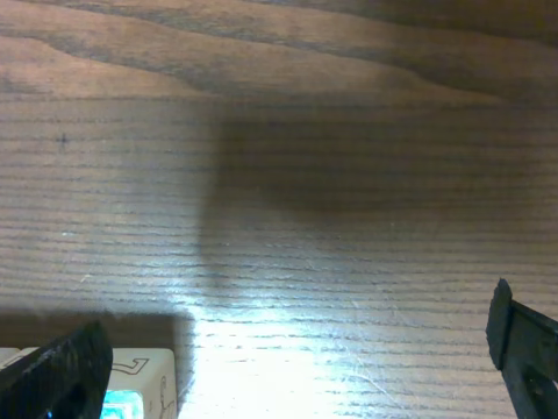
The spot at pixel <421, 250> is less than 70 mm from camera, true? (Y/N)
N
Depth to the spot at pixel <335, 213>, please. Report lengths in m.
0.138 m
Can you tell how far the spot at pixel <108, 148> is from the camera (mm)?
143 mm
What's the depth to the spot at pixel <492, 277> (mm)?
136 mm
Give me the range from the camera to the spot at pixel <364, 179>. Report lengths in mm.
137 mm
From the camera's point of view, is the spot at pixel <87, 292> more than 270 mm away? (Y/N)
N
